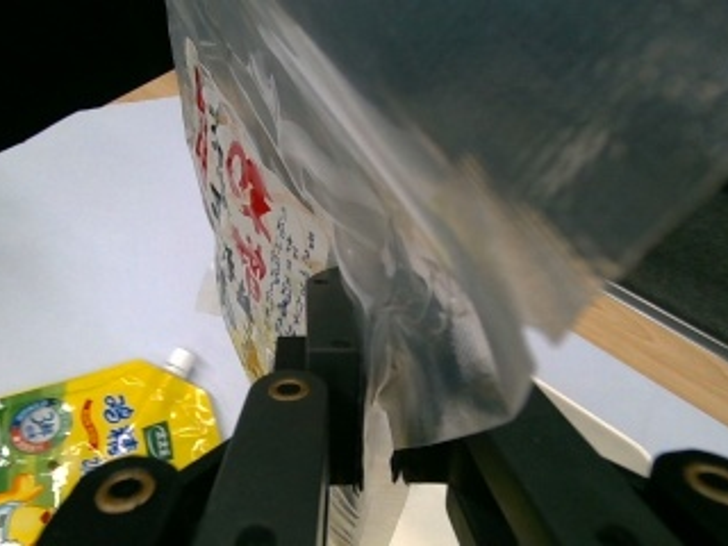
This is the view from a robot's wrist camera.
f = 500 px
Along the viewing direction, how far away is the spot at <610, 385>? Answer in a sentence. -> The spot at <610, 385> appears at a camera distance of 42 centimetres.
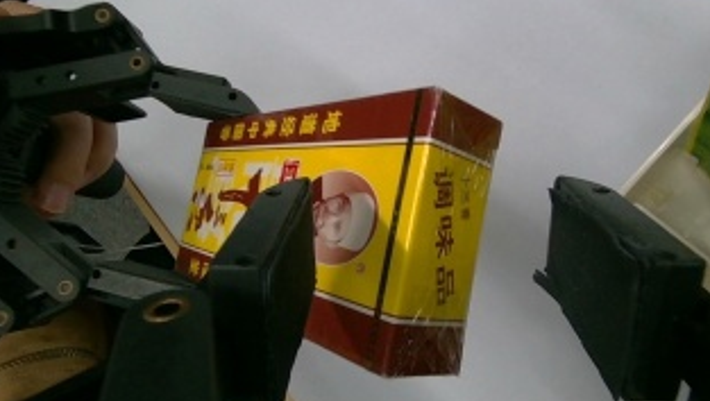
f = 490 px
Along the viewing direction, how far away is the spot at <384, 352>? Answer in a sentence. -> The spot at <384, 352> appears at a camera distance of 11 centimetres.
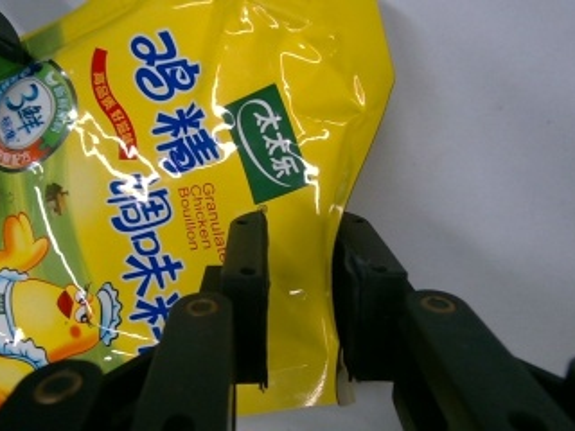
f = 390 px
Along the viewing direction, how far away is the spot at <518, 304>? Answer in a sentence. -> The spot at <518, 304> appears at a camera distance of 10 centimetres.
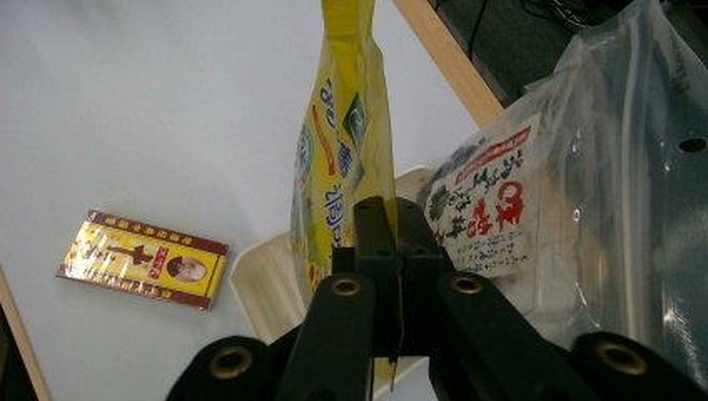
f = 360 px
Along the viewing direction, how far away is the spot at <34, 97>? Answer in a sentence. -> The spot at <34, 97> appears at a camera distance of 35 centimetres.
